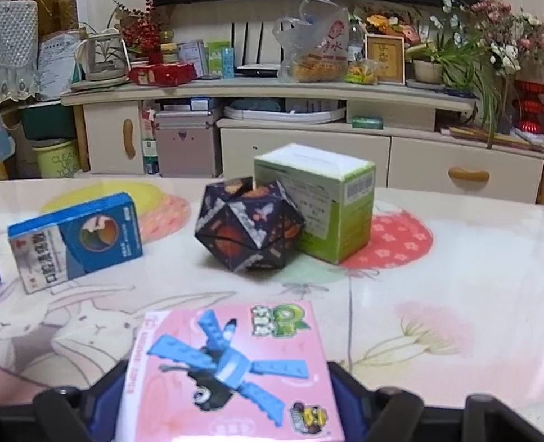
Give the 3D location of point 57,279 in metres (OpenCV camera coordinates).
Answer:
(-0.157, 0.040, 0.276)

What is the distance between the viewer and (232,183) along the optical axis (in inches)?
11.84

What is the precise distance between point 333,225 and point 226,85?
1050 mm

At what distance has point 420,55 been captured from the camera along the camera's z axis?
4.183ft

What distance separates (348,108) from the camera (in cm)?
123.7

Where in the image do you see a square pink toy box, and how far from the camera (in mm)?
(233, 372), 109 mm

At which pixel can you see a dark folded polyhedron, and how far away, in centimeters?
(247,226), 26.9 centimeters

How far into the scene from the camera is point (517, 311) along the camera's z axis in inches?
9.81

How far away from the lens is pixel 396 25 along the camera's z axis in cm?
129.2

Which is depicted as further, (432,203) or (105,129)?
(105,129)

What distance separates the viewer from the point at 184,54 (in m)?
1.335

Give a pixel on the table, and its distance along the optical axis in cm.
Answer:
[486,282], 28.1 cm

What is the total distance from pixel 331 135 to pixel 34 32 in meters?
1.266

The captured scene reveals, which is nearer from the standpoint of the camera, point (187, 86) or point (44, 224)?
point (44, 224)

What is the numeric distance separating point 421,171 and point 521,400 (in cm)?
109.9

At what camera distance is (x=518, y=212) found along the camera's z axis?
39.1cm

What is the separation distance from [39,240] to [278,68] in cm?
111.1

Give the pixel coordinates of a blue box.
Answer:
(76, 243)

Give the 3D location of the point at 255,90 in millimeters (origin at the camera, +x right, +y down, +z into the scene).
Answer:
(-45, -397, 1232)

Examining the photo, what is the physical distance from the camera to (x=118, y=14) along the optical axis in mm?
1431

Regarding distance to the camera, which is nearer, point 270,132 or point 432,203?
point 432,203
